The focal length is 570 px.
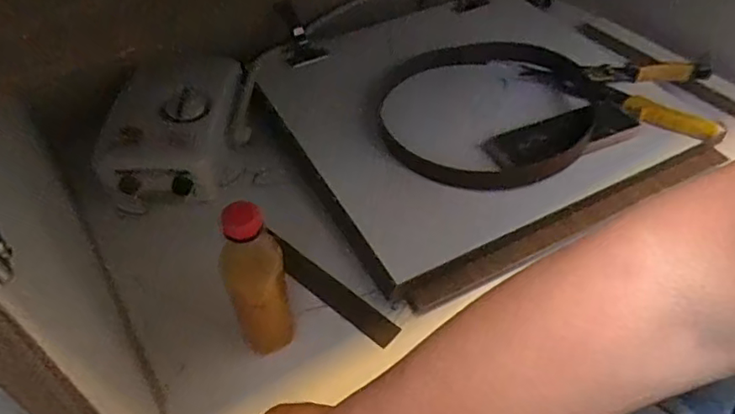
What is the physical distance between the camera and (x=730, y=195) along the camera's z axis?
0.226m

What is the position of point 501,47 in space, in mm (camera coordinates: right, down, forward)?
(182, -217, 772)

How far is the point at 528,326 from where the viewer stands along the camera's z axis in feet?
0.903

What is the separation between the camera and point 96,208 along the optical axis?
0.654 metres

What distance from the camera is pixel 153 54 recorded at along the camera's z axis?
639mm

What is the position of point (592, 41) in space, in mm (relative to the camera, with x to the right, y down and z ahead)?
(349, -256, 881)

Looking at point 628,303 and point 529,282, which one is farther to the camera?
point 529,282

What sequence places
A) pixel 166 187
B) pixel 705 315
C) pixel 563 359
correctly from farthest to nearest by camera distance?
1. pixel 166 187
2. pixel 563 359
3. pixel 705 315

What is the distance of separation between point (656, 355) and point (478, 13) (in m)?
0.755

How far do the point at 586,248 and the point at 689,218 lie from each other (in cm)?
4.5

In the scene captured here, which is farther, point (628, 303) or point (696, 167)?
point (696, 167)

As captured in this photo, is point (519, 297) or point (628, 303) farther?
point (519, 297)

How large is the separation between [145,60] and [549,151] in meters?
0.465

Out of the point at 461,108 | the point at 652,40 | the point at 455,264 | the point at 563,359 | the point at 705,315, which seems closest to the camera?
the point at 705,315

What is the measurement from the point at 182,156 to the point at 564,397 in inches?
20.44

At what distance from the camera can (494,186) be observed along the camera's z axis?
61.7cm

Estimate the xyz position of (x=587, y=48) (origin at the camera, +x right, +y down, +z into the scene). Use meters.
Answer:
(0.343, -0.248, 0.887)

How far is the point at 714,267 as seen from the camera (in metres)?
0.224

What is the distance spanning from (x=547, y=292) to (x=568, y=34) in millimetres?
739

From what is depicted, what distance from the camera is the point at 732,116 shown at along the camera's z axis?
29.88 inches

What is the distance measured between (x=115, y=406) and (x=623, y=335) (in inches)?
21.91

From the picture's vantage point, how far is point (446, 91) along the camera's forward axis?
29.63 inches

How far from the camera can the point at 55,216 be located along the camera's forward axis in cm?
64.2
